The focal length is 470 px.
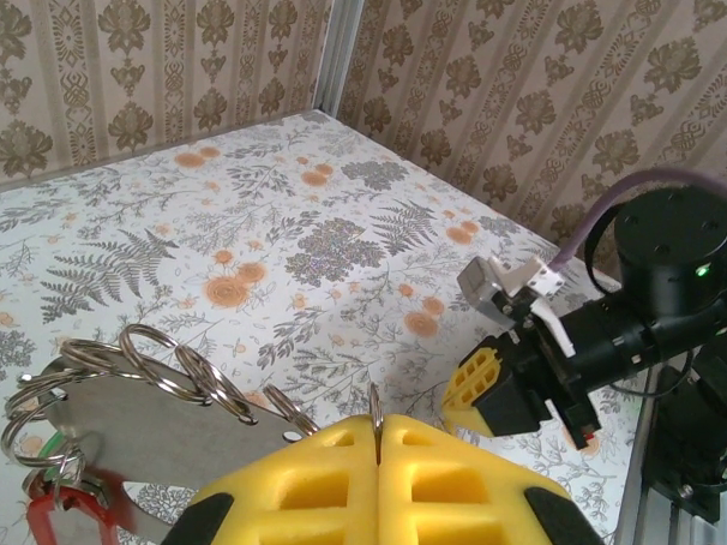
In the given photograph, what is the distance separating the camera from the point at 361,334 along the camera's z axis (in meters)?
0.507

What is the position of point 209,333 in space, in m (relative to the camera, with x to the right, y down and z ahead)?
(-0.149, 0.059, 0.455)

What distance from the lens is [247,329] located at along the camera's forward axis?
47.1 cm

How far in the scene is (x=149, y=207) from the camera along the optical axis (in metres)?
0.571

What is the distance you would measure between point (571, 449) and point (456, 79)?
0.625m

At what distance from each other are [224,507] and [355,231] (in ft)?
1.942

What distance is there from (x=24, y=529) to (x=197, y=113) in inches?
23.85

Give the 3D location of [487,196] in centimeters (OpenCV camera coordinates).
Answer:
(23.3, -14.3, 87.2)

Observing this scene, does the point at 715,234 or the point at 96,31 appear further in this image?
the point at 96,31

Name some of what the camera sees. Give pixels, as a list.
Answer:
- red tag (61,521)
- keyring (377,401)

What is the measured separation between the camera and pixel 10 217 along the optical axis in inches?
19.57

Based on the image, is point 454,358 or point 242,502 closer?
point 242,502

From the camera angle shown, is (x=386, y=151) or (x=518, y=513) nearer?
(x=518, y=513)

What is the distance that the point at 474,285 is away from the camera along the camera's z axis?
0.306 meters

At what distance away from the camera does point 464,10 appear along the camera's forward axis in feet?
2.483

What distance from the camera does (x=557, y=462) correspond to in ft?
1.472

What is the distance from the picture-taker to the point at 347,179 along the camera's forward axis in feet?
2.455

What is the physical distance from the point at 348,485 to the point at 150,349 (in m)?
0.406
